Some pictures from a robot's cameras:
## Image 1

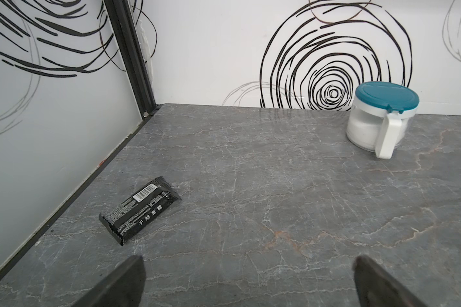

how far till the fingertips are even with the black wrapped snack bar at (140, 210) 130 millimetres
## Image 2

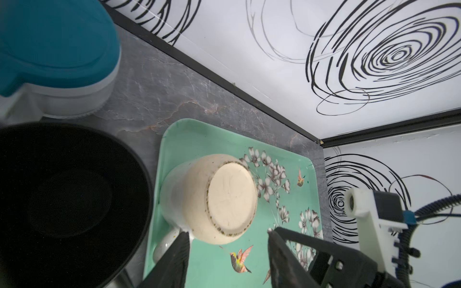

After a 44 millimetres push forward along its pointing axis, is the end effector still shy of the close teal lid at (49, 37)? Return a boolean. true
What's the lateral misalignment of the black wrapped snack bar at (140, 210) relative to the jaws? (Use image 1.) 123 millimetres left
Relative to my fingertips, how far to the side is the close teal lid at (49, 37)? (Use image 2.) 117 millimetres left
